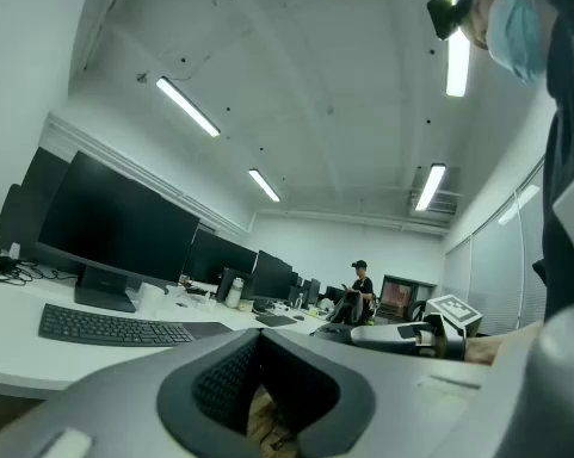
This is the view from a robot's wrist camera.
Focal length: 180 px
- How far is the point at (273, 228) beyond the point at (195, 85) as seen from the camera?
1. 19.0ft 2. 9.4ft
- 2
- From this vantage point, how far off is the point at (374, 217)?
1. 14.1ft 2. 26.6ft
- 1
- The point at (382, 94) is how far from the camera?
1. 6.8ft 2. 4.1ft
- 1
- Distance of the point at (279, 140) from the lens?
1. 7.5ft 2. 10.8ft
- 2
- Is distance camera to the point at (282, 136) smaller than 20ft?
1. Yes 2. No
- 1
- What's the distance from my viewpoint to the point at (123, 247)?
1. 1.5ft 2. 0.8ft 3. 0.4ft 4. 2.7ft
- 1
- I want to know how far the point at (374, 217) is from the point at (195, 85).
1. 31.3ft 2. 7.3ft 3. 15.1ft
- 3
